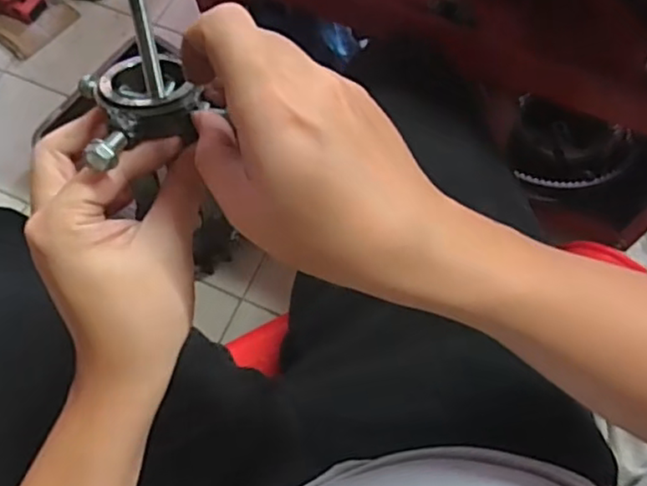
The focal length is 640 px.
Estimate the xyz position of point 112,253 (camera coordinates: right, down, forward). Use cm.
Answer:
(-8.9, 0.3, 27.8)

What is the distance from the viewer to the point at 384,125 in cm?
26.6

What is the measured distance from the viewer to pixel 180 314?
0.963 ft

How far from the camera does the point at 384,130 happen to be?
26.3 centimetres

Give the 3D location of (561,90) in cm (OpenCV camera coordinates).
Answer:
(30.9, -20.0, 80.9)

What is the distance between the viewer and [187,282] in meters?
0.297

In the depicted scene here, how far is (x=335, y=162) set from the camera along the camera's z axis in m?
0.239

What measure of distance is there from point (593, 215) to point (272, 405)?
67.0 cm

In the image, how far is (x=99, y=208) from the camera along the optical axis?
285 millimetres

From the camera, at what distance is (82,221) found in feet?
0.915

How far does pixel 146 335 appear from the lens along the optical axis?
286mm

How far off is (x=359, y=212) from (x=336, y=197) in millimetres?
11

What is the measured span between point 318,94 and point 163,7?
1.068 metres

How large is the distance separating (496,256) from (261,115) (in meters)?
0.113

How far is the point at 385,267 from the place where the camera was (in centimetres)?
25.2

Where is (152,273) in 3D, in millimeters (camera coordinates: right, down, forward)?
(-73, 12, 283)

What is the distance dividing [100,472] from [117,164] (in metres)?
0.133

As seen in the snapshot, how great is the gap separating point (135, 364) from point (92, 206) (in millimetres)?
71
